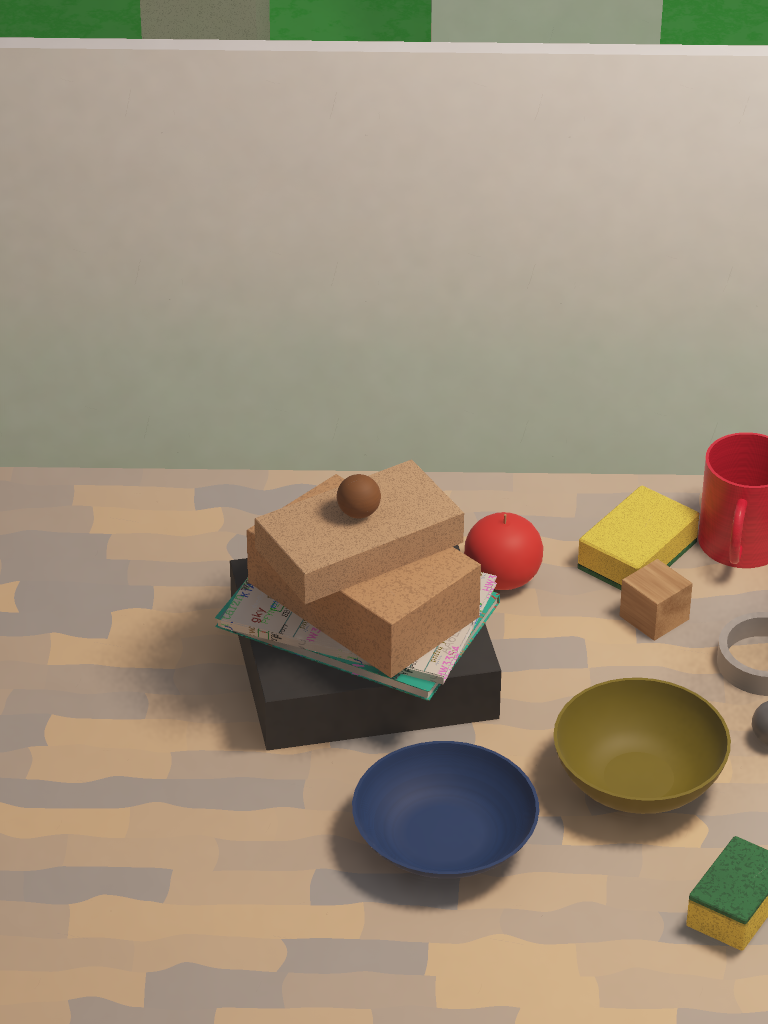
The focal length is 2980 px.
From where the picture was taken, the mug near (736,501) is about nine feet away.
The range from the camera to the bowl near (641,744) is nine feet.
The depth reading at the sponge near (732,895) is eight feet.
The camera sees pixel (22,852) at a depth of nine feet.
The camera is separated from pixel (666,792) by nine feet.
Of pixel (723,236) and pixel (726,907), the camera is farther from pixel (723,236).
